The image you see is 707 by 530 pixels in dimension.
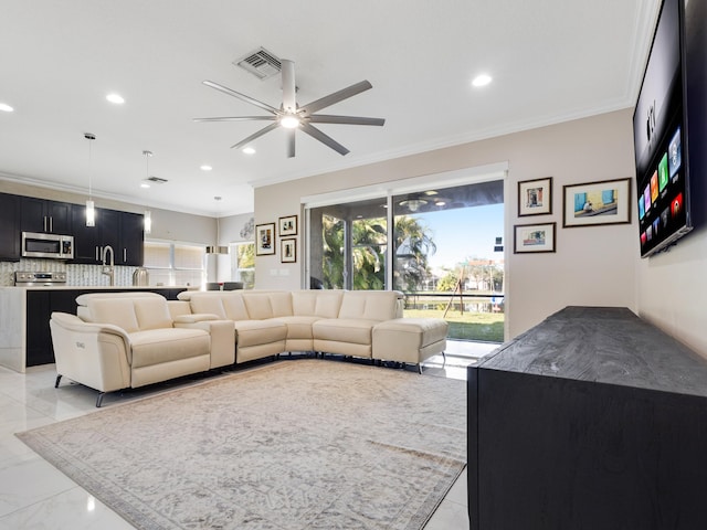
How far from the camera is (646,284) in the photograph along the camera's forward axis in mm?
2750

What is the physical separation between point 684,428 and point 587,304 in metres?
3.61

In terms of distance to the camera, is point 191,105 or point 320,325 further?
point 320,325

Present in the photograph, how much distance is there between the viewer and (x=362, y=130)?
4.42 metres

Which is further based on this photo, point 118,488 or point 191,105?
point 191,105

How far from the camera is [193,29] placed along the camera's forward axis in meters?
2.62

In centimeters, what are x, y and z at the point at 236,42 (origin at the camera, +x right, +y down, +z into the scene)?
(-87, -166, 277)

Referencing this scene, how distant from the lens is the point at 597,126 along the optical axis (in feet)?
12.4

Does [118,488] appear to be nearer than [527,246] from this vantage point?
Yes

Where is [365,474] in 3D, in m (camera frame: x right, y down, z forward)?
(0.06, 1.04, 1.84)

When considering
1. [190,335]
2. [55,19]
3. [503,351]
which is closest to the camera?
[503,351]

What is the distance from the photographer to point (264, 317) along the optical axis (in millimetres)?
5094

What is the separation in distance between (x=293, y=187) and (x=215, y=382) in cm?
371

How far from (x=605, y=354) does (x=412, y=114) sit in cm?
349

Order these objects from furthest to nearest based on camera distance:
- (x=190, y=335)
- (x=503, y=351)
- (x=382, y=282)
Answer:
(x=382, y=282) → (x=190, y=335) → (x=503, y=351)

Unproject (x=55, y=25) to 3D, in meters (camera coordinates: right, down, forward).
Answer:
(-2.06, -1.65, 2.57)

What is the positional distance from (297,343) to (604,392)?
4210mm

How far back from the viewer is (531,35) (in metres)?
2.70

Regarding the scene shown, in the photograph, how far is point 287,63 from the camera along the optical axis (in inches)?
108

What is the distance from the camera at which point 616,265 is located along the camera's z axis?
12.0ft

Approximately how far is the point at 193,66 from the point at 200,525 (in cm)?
320

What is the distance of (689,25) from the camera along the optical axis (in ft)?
4.53

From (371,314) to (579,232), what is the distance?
2463 millimetres
